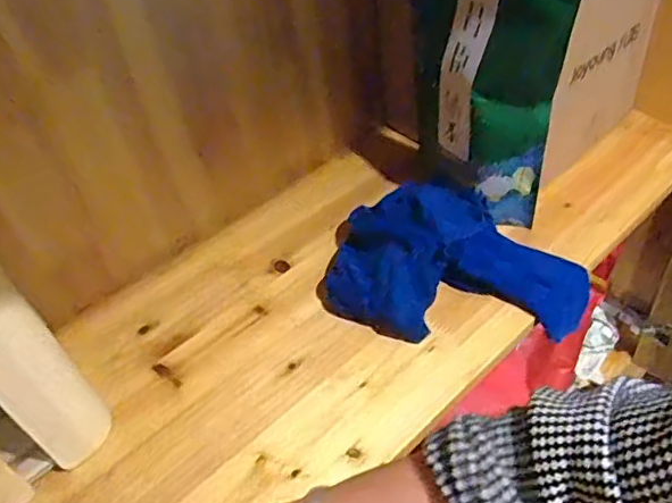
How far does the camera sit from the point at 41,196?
0.52 meters

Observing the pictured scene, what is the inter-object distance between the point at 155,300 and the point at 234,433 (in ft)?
0.53

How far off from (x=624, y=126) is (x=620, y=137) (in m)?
0.03

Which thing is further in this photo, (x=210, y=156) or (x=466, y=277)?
(x=210, y=156)

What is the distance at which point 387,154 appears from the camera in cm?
75.0

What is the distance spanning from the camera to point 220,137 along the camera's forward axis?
62.0cm

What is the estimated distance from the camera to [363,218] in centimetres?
60.2

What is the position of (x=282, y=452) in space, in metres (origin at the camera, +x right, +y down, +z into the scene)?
(-0.038, 0.148, 0.463)

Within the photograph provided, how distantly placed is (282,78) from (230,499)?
0.38 m

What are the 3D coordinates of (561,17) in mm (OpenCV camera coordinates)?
(166, -170, 465)

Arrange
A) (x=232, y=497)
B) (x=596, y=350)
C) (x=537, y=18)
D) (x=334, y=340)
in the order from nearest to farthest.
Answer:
(x=232, y=497) < (x=537, y=18) < (x=334, y=340) < (x=596, y=350)

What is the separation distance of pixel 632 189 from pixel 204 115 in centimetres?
41.5

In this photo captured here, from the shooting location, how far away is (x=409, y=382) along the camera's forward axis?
0.49 meters

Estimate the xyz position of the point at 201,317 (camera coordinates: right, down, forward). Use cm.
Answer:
(-11.3, 5.9, 56.6)

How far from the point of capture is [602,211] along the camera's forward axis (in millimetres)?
598

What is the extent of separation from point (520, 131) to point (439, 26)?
11.3cm

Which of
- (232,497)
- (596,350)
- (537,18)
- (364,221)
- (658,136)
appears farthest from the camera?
(596,350)

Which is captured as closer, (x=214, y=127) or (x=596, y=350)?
(x=214, y=127)

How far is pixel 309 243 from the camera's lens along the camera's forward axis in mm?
627

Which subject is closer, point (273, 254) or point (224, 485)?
point (224, 485)

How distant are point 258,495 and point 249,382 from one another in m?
0.10

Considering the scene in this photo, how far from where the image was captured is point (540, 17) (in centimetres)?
48.0

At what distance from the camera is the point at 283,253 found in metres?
0.62
